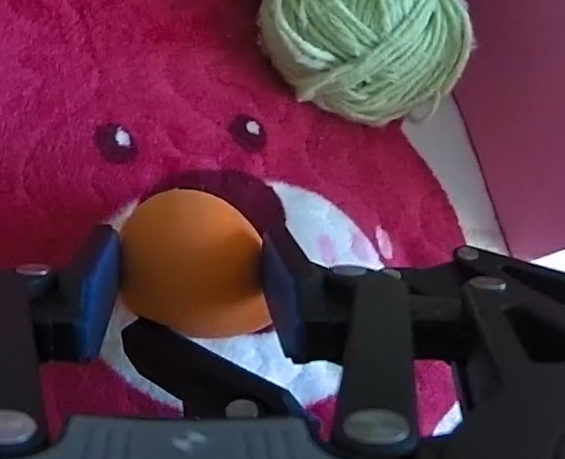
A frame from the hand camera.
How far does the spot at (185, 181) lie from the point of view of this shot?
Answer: 20.1 centimetres
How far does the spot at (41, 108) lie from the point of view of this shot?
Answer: 18.0 centimetres
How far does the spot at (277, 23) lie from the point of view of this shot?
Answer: 19.8 centimetres
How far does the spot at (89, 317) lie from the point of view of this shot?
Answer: 10.9 centimetres
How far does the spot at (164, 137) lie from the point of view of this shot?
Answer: 20.1 centimetres
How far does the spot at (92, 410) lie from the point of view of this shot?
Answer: 16.7 centimetres
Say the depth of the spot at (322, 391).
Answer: 20.8 centimetres
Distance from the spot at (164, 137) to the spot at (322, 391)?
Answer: 9.9 centimetres
